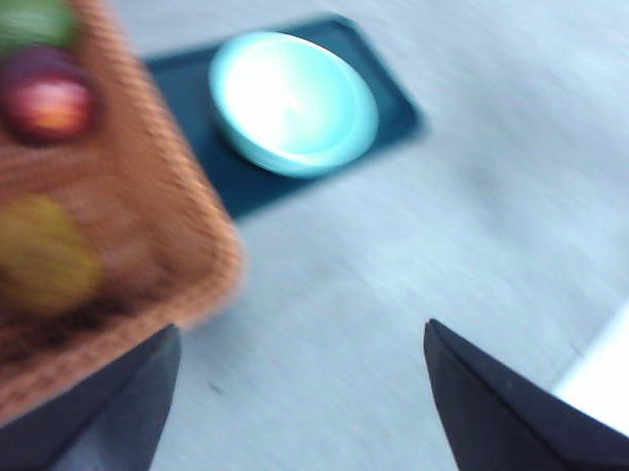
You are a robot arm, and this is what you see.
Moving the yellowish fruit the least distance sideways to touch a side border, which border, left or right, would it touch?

left

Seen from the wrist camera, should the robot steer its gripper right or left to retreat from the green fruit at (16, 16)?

right

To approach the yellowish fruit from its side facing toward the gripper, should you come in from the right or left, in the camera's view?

right

